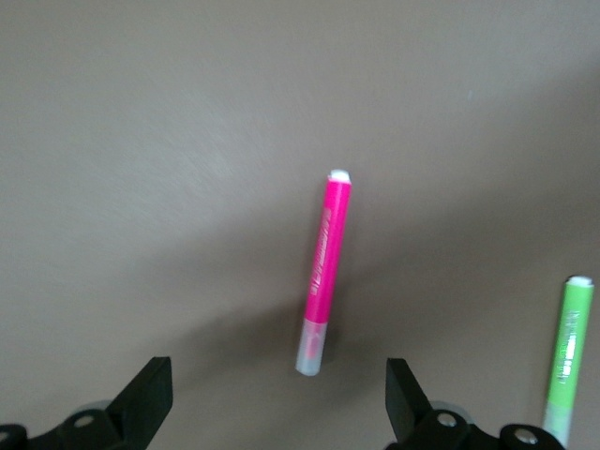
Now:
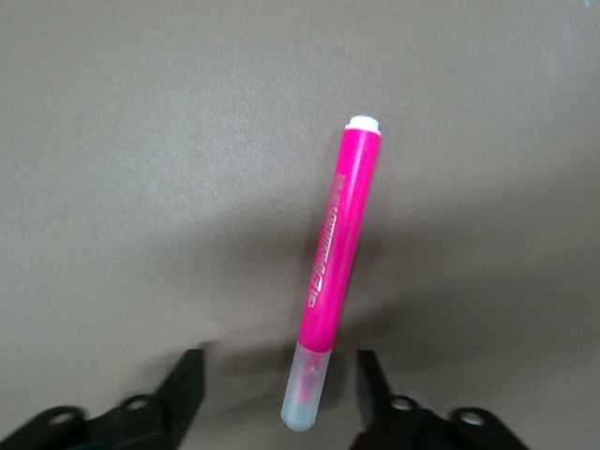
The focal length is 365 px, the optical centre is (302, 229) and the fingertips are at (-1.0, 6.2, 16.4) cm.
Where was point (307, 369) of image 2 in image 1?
[312, 335]
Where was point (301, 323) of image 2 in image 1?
[309, 304]
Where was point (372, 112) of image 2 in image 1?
[344, 167]
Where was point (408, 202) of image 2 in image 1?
[372, 228]
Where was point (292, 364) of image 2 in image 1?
[302, 332]
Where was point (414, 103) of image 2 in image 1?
[371, 160]
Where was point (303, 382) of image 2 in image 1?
[310, 344]
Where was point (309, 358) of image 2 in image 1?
[314, 328]
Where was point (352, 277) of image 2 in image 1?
[338, 276]
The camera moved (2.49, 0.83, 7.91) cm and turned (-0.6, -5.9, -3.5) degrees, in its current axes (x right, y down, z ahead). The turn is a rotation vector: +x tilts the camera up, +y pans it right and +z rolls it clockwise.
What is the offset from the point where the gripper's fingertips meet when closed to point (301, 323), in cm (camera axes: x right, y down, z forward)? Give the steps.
Match in image 1: (309, 304)
Lens distortion: small
Corrected for the turn = (309, 304) rotated by (0.6, 5.9, 3.5) degrees = (342, 302)
Disparity in x = 342 - 301 = 41 px
Pixels from centre = 342 - 302 = 40 px
Depth = (focal length × move right - pixels from centre × move ahead) / disparity = (365 × 2.49 - 40 × 7.91) / 41 = (908.85 - 316.4) / 41 = 592.45 / 41 = 14.5 cm
Right of the camera = (x - centre x) × depth / focal length = (301 - 302) × 14.5 / 365 = 0.0 cm
Down from the camera = (y - centre y) × depth / focal length = (323 - 229) × 14.5 / 365 = 3.7 cm
Offset = (right, down, depth) - fingertips = (0.0, 3.7, 14.5) - (-1.0, 6.2, 16.4) = (1.0, -2.5, -1.9) cm
Would closing now pinch that exact spot? no
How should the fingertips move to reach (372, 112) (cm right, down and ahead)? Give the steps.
Match in image 1: (344, 167)
Lens distortion: small
Corrected for the turn = (344, 167) rotated by (0.6, 5.9, 3.5) degrees = (387, 166)
Disparity in y = 166 - 112 = 54 px
Pixels from centre = 166 - 229 = -63 px
Depth = (focal length × move down - pixels from centre × move ahead) / disparity = (365 × 0.83 - (-63) × 7.91) / 54 = (302.95 - (-498.33)) / 54 = 801.28 / 54 = 14.8 cm
Right of the camera = (x - centre x) × depth / focal length = (372 - 302) × 14.8 / 365 = 2.8 cm
Down from the camera = (y - centre y) × depth / focal length = (112 - 229) × 14.8 / 365 = -4.7 cm
Offset = (right, down, depth) - fingertips = (2.8, -4.7, 14.8) - (-1.0, 6.2, 16.4) = (3.8, -10.9, -1.6) cm
Would closing now pinch that exact spot? no
